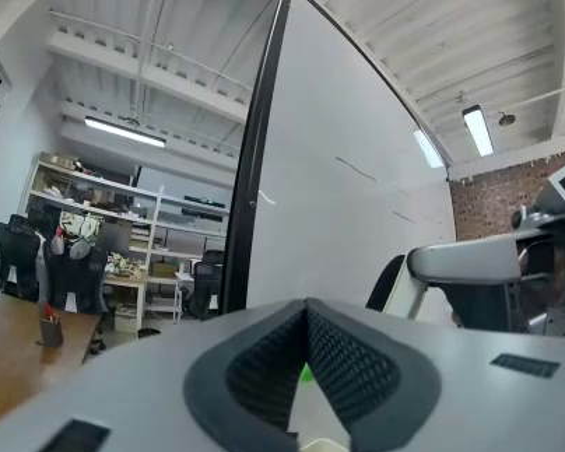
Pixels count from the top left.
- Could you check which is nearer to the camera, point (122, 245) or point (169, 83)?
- point (169, 83)
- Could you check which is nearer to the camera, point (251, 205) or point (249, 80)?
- point (251, 205)
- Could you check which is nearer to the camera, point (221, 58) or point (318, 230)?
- point (318, 230)
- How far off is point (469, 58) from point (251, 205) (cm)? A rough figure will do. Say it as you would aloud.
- two hundred sixty-seven centimetres
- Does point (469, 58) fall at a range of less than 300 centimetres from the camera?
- yes
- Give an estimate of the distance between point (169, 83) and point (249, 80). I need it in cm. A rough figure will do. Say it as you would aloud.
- ninety-three centimetres
